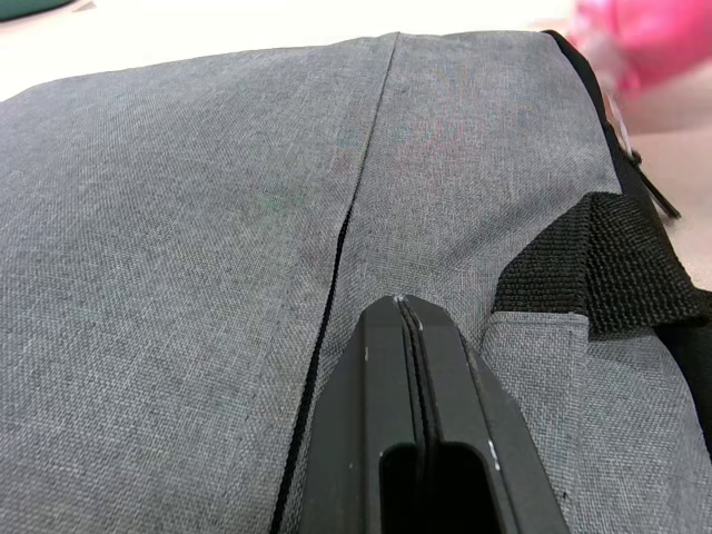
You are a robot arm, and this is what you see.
How much more distant than the surface at (x=547, y=174) is the surface at (x=439, y=57)? (Unit: metres) Roughly is fine. Just the number.
=> 0.05
How much more distant than the surface at (x=33, y=482) is the surface at (x=567, y=264)? (Unit: metres) Roughly is fine. Just the number.
=> 0.02
Work out how far the surface at (x=329, y=117) is from the surface at (x=33, y=482). (Unit: metres) Roughly is fine. Just the number.
=> 0.12
